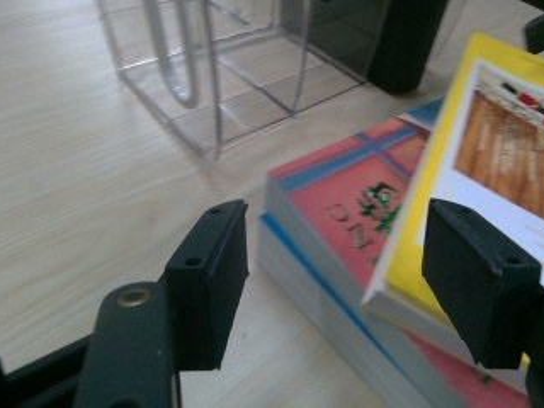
Comparing pixel 237,31 and pixel 267,208, the smaller distance from the camera belongs to pixel 267,208.
Comparing pixel 376,240 and pixel 50,60, the smaller distance from the camera belongs to pixel 376,240.
Comparing pixel 145,245 and pixel 289,247, the smaller distance from the camera belongs to pixel 289,247.
The camera sees pixel 75,305 at a depth of 17.8 centimetres.
The Euclidean distance from pixel 237,31 to pixel 376,240 measures 28.1 centimetres.
The direct distance between pixel 289,247 and pixel 50,60 works out to 25.7 centimetres.
